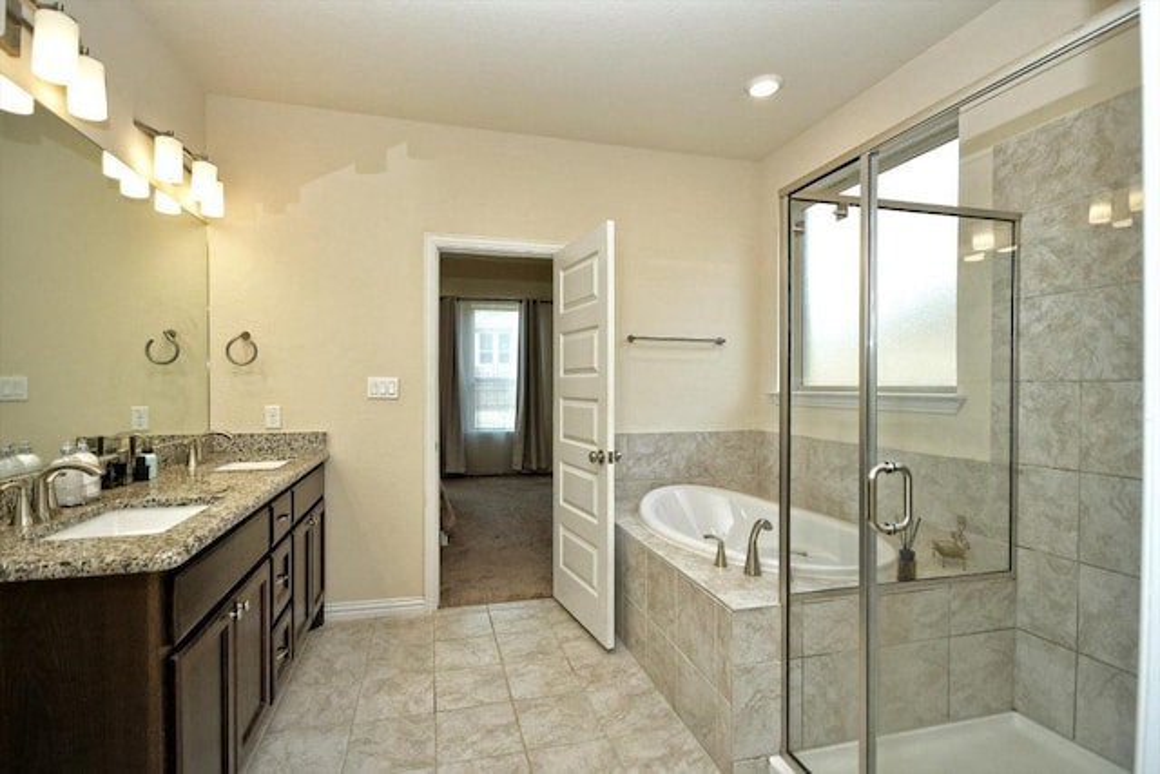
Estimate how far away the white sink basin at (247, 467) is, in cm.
225.2
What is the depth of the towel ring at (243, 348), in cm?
259.0
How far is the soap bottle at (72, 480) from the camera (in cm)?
147.9
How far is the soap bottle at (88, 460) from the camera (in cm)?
155.3
